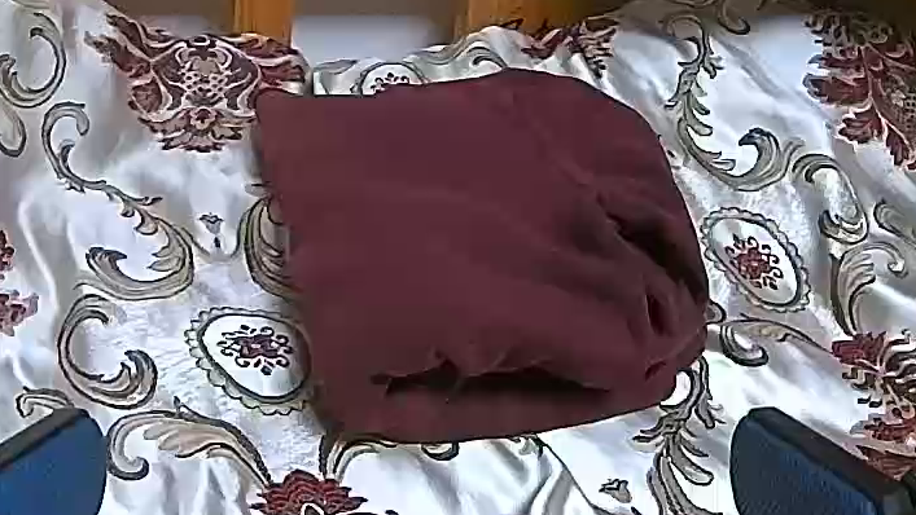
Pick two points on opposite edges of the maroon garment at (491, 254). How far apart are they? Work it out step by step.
Physical size ≈ 22.4 cm
Edges: (291, 273), (694, 235)
Size in the image = √((694 − 291)² + (273 − 235)²) = 405 px
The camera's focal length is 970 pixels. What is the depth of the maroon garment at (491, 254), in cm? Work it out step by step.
Depth = focal length × physical size / size in the image = 970 × 22.4 / 405 = 53.6 cm
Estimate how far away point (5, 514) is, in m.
0.109
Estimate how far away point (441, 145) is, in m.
0.601
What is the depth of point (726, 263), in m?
0.574
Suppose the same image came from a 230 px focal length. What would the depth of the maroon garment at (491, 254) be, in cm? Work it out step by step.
Depth = focal length × physical size / size in the image = 230 × 22.4 / 405 = 12.7 cm
